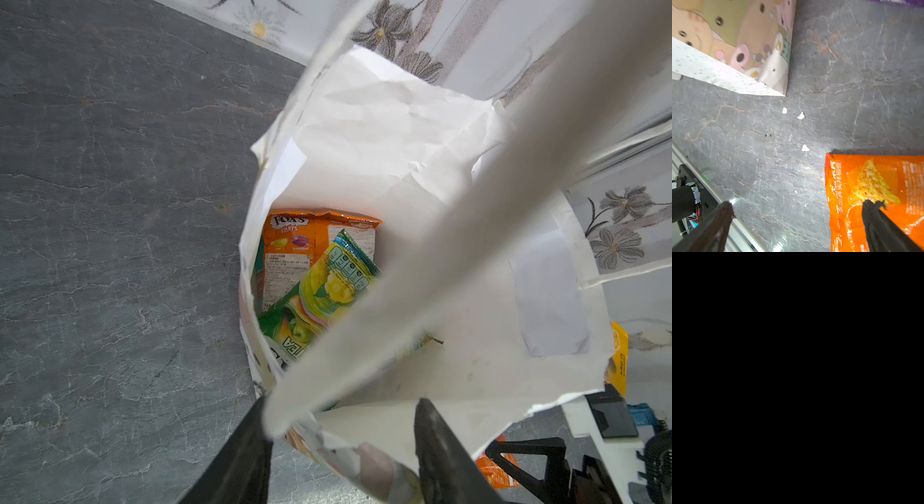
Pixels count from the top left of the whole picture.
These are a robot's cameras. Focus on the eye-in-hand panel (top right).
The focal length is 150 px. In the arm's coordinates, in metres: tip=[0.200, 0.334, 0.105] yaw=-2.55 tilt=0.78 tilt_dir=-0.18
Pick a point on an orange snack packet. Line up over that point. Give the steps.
Orange snack packet: pixel (920, 203)
Going straight down, the gripper lands at: (835, 179)
Offset right in the picture ≈ 0.068 m
Offset up in the picture ≈ -0.007 m
Picture right, in the arm's axes = (cos(yaw), sin(yaw)) = (cos(-2.55), sin(-2.55)) = (-0.830, -0.558)
Picture up, in the arm's axes = (-sin(yaw), cos(yaw)) = (0.558, -0.830)
Move = offset right × picture right + offset up × picture up = 0.068 × (-0.830, -0.558) + (-0.007) × (0.558, -0.830) = (-0.060, -0.032) m
Goal = tip + move = (0.200, 0.334) + (-0.060, -0.032) = (0.140, 0.302) m
Distance to move = √((-0.060)² + (-0.032)²) = 0.068 m
Lined up already (within 0.02 m)? 0.068 ≥ 0.02, so no
